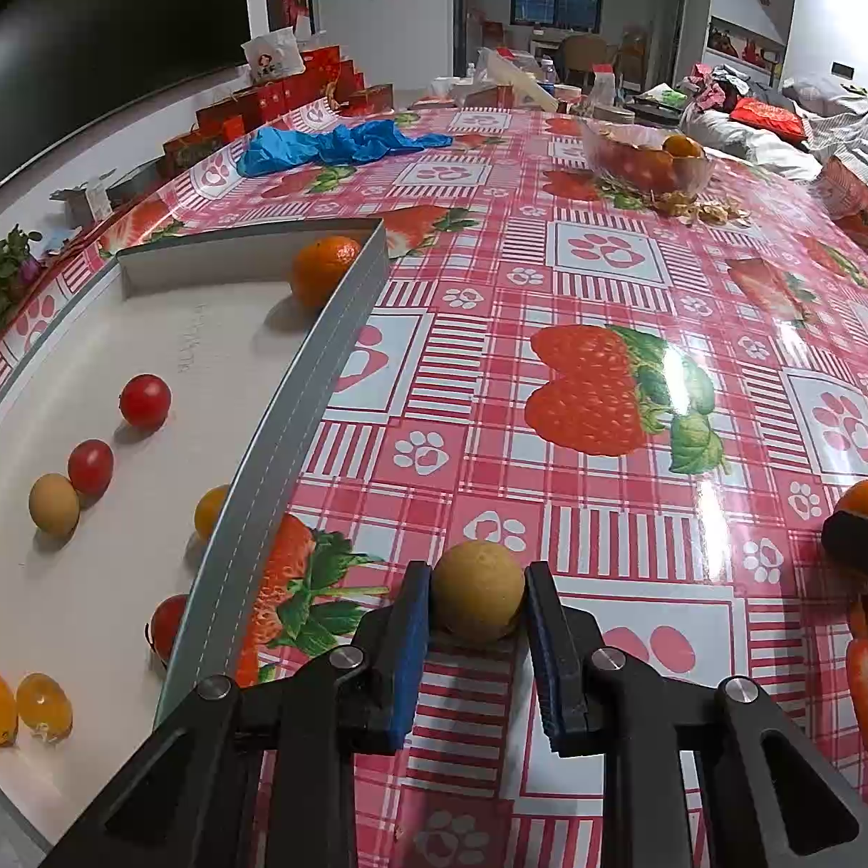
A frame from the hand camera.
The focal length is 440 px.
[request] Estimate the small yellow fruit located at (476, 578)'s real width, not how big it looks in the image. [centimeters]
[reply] 2.4
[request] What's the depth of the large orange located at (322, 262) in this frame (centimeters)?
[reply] 17.4
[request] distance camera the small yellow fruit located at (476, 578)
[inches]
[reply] 4.2
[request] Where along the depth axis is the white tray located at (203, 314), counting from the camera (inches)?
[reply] 7.9
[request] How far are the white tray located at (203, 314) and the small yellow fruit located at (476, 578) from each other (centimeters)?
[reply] 21.0
